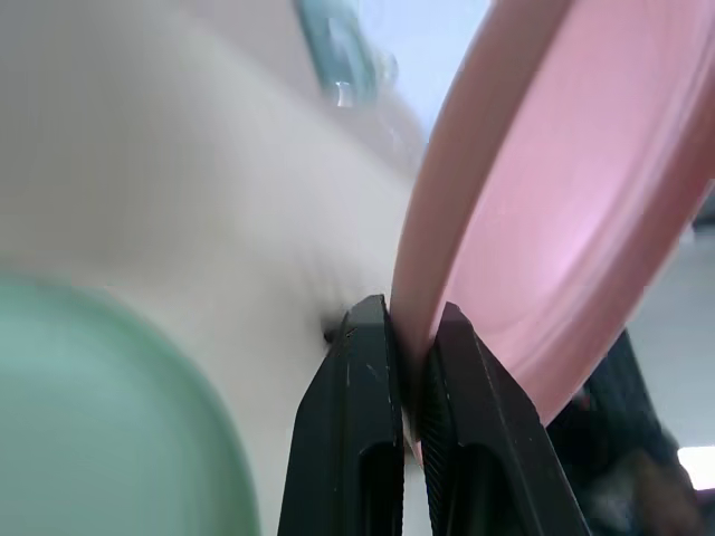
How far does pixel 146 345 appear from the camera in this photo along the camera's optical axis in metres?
0.180

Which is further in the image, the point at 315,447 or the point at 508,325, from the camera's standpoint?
the point at 508,325

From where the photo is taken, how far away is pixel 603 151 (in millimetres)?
159

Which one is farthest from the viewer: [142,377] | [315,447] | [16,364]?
[142,377]

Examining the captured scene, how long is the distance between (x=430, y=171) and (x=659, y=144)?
6.48 inches

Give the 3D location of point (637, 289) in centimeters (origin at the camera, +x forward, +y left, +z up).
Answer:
(20.4, -13.2, -0.8)

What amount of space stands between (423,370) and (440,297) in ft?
0.044

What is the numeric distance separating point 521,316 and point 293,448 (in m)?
0.136

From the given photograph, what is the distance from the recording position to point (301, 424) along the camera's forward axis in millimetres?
64

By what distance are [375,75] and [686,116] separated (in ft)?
1.539

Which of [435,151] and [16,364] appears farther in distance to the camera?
[16,364]

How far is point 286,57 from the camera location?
42.6cm

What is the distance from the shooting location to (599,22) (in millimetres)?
112

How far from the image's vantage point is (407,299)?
0.245 feet

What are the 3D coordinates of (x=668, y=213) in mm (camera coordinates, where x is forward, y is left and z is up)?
(197, -142, 27)

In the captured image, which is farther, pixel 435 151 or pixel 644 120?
pixel 644 120

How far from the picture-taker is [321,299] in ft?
1.103

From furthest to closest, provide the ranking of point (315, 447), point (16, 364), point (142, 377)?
point (142, 377)
point (16, 364)
point (315, 447)

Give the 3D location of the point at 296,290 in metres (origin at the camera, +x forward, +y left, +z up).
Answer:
(0.311, 0.043, -0.013)

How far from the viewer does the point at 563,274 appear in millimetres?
185

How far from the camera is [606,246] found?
19.6 cm

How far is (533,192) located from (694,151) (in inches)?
4.41
